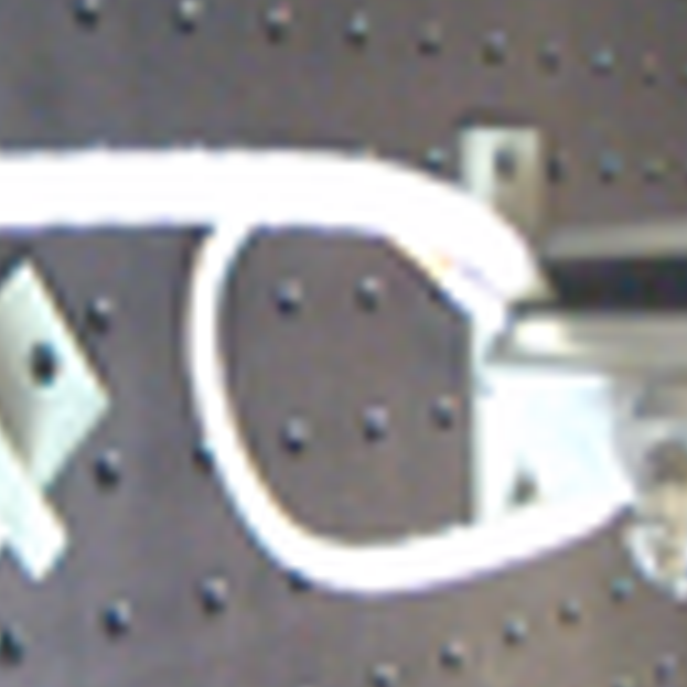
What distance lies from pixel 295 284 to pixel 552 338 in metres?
0.141

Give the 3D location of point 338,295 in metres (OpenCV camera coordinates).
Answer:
(-0.001, -0.009, 0.280)

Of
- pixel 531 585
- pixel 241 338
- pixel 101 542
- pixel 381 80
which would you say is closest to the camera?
pixel 101 542

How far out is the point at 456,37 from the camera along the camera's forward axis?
0.308m

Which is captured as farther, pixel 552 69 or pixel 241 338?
pixel 552 69

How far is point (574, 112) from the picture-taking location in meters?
0.340

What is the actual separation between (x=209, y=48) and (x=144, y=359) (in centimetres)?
5.7

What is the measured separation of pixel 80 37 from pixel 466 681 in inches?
6.65

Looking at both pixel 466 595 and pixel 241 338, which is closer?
pixel 241 338

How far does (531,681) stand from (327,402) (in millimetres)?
101

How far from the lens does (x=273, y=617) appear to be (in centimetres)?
26.8

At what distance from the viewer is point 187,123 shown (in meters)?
0.253

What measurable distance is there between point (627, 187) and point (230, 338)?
158 millimetres

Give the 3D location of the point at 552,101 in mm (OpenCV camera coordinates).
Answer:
(63, -55, 334)

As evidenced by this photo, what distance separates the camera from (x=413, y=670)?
0.297 metres

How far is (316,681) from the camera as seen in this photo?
0.906ft

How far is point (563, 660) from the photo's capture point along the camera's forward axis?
0.337m

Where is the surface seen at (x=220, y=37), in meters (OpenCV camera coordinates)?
(-0.029, -0.054, 0.259)

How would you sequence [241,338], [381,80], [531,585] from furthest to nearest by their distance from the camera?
[531,585]
[381,80]
[241,338]

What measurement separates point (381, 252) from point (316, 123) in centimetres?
3.1

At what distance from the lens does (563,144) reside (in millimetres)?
337

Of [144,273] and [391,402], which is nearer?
[144,273]

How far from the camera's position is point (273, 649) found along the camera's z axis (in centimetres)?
26.8
